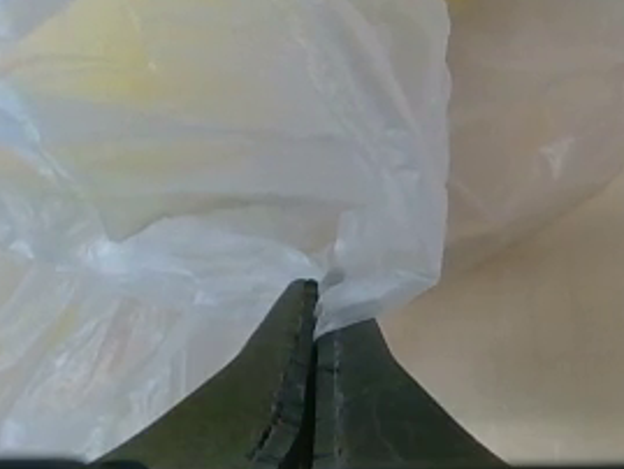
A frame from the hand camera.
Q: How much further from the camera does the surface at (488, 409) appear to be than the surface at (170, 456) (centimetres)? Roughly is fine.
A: 13
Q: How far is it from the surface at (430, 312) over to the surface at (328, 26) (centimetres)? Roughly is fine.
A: 7
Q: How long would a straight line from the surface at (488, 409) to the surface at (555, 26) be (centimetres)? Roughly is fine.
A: 9
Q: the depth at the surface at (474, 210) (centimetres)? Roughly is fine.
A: 21
